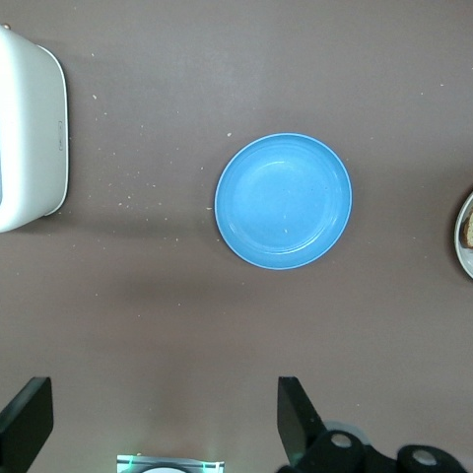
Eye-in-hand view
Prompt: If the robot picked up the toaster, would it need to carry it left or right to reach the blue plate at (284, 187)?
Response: Right.

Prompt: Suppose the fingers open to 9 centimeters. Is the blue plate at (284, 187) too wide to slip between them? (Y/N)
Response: Y.

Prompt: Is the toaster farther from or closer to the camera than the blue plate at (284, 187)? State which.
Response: Closer.

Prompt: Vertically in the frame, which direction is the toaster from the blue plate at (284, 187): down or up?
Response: Up.

